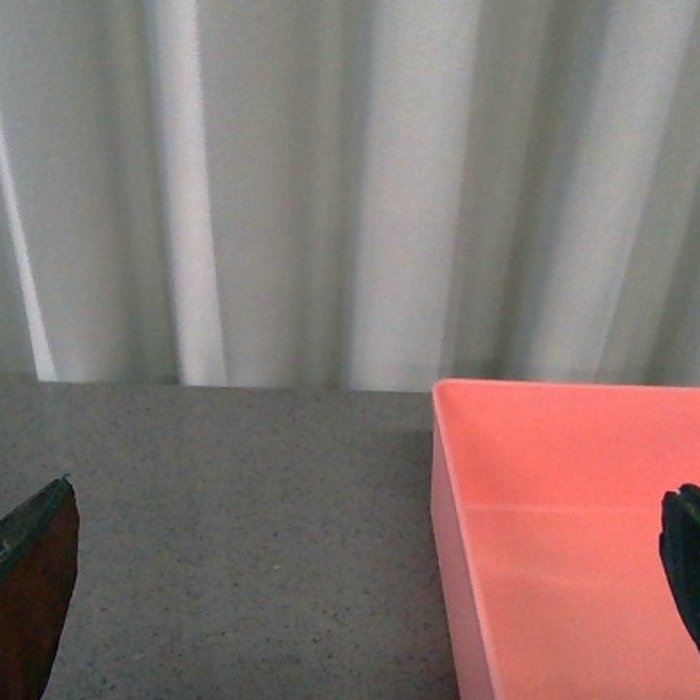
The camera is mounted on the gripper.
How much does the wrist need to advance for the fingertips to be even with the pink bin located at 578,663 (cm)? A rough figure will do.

About 18 centimeters along the axis.

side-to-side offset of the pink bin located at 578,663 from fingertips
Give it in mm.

Roughly 154 millimeters right for the pink bin located at 578,663.

